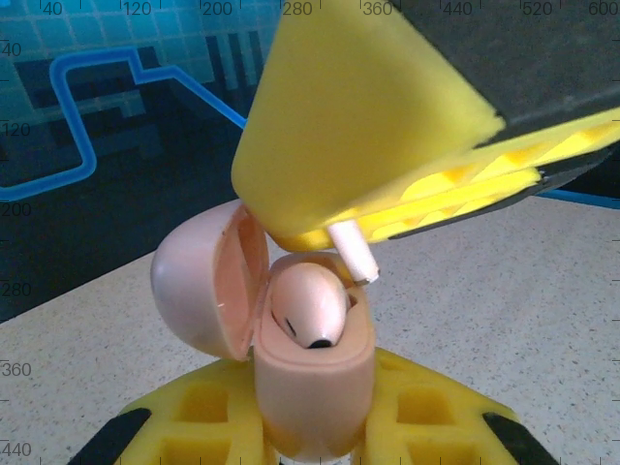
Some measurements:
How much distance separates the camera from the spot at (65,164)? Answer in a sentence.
Looking through the camera, the spot at (65,164) is about 49.5 cm away.

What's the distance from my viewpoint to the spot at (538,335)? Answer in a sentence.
The distance from the camera to the spot at (538,335) is 35.0 cm.

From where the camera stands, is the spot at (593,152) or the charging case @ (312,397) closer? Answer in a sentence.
Of the spot at (593,152) and the charging case @ (312,397), nearest the camera position is the charging case @ (312,397).

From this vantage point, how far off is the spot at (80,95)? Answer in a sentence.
From the viewpoint of this photo, the spot at (80,95) is 49.0 cm away.

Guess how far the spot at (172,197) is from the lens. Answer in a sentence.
The camera sees the spot at (172,197) at a depth of 61.2 cm.

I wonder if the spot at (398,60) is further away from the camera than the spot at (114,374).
nope

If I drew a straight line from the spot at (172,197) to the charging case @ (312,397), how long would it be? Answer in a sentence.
The actual distance between the spot at (172,197) and the charging case @ (312,397) is close to 60.7 cm.

